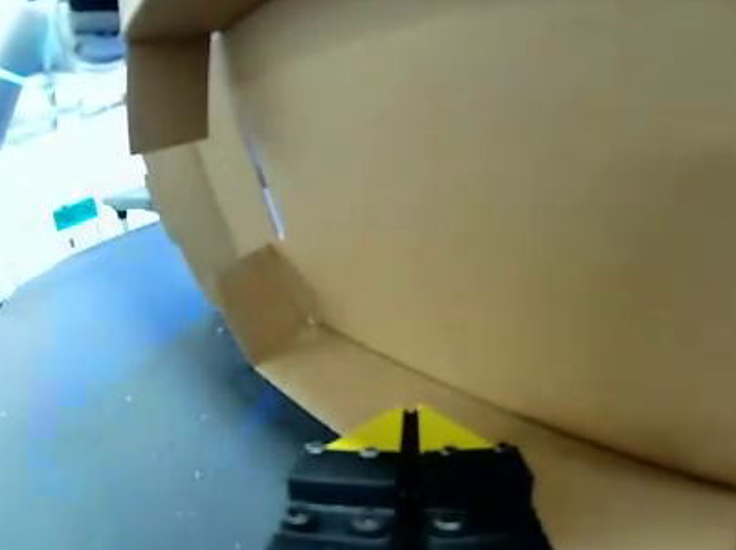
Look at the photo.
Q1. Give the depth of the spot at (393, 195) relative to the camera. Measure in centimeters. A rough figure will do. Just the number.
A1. 11

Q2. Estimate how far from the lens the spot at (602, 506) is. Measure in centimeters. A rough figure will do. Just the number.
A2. 7

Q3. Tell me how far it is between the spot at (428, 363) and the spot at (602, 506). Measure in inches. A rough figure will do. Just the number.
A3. 3

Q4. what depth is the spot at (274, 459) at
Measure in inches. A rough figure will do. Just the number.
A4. 5

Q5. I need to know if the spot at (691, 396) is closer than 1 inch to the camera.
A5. no

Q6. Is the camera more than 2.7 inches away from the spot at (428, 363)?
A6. yes

